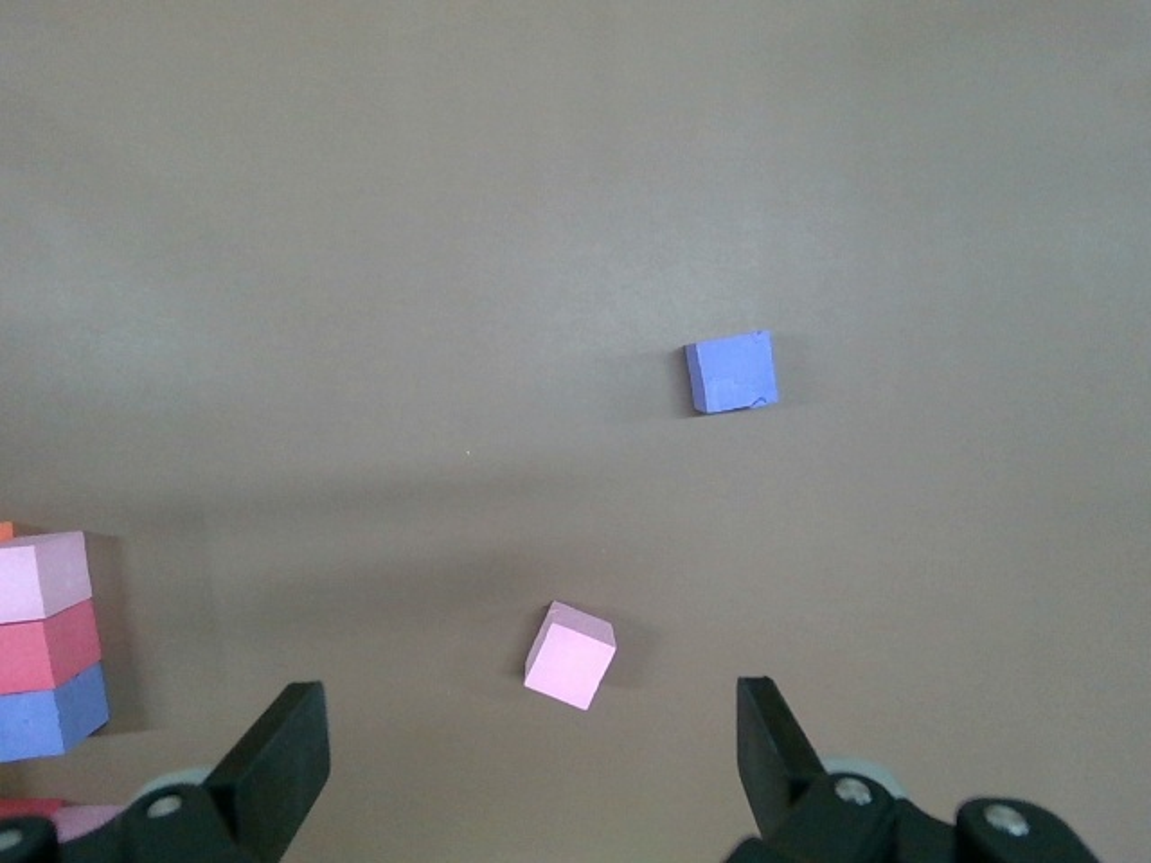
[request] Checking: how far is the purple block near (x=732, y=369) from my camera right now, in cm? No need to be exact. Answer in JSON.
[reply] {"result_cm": 57}
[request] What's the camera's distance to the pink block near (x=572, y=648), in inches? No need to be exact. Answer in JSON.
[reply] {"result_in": 23}
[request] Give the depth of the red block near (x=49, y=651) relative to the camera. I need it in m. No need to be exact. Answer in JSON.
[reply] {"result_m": 0.58}
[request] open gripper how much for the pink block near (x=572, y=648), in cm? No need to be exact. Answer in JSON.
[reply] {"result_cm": 6}
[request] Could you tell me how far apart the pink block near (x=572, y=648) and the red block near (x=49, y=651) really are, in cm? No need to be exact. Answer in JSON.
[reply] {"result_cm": 44}
